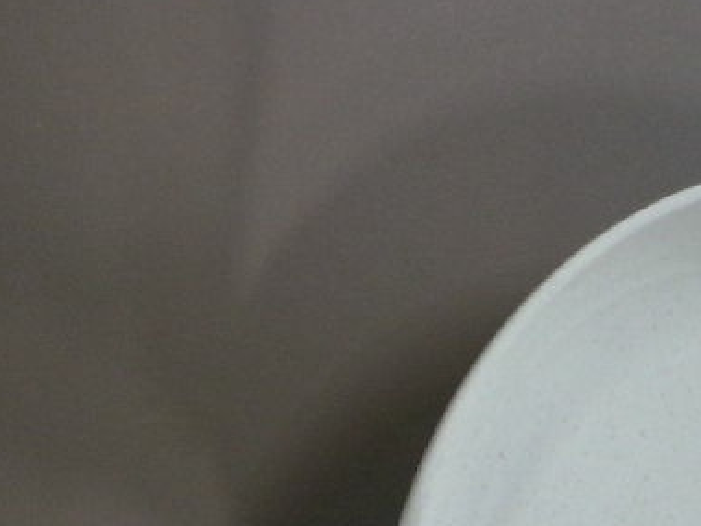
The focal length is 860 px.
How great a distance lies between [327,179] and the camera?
20.1cm

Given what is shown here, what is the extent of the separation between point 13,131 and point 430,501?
115 millimetres

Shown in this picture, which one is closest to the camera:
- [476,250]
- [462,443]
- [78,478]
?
[462,443]

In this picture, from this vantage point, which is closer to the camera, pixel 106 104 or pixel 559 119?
pixel 106 104

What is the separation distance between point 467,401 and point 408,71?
0.083 meters

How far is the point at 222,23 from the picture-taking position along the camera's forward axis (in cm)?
19.3

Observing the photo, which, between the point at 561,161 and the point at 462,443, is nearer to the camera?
the point at 462,443

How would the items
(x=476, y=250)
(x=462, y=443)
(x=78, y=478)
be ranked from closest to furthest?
(x=462, y=443) → (x=78, y=478) → (x=476, y=250)

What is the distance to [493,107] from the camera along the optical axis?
21.1 cm

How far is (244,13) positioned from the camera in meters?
0.194

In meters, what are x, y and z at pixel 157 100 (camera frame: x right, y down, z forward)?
(-0.043, -0.036, 0.189)

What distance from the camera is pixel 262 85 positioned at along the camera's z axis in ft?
0.642

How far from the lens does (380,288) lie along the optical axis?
0.672 ft

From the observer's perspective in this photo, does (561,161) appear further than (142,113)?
Yes

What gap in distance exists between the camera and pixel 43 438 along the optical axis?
0.186 m

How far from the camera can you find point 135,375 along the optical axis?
190 mm

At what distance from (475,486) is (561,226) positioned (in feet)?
0.249

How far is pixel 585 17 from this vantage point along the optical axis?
217 mm

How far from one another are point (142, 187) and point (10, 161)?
0.028 metres

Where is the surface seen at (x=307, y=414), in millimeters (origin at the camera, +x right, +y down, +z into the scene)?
(-10, 35, 201)

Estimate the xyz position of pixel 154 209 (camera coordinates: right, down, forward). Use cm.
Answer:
(-4.4, -1.2, 19.0)

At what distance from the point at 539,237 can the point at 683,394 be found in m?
0.049

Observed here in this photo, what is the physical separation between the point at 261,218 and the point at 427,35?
0.196 feet
